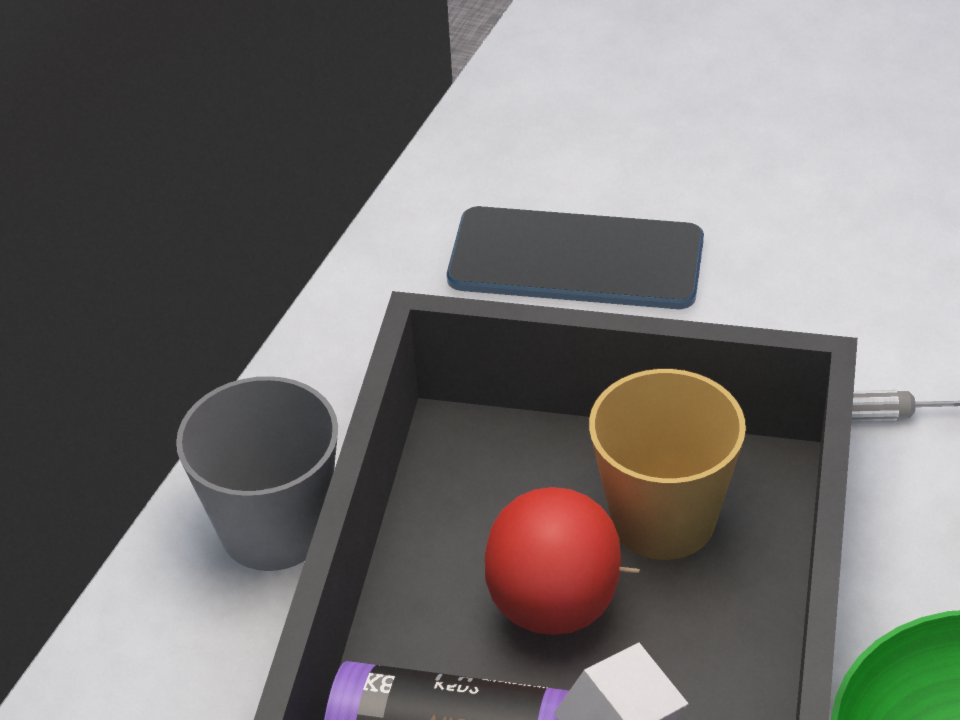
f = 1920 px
- Is the screwdriver at pixel (889, 405) more distant from the camera than 600 mm? Yes or no?
- yes
- Please estimate how far point (457, 516) lies from the phone at pixel (577, 257). Answer in a sentence.
- That's roughly 217 mm.
- Which of point (114, 398) and the phone at pixel (577, 257) is at the greater distance from the camera? Tell me briefly.
- point (114, 398)
